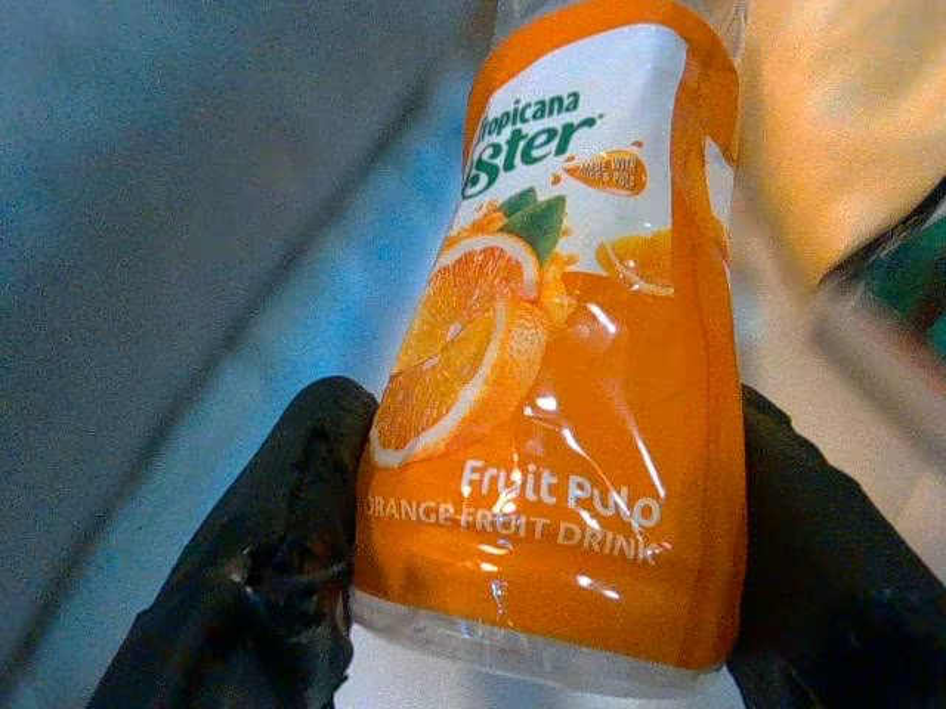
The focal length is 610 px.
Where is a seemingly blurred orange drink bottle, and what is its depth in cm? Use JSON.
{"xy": [569, 355], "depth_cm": 7.0}
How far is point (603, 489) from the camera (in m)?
0.063
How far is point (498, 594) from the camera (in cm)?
6.2
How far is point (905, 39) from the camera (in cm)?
14.2
